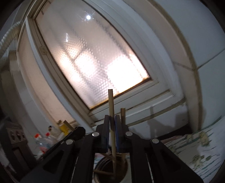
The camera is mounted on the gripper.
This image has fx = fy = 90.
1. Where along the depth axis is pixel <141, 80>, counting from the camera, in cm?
Around 29.7cm
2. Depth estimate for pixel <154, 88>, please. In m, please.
Around 0.266m
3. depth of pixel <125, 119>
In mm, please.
Around 278mm
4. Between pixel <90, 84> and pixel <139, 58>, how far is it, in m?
Around 0.231m
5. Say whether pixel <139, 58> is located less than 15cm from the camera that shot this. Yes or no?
No
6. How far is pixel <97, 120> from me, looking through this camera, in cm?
Around 40.8cm
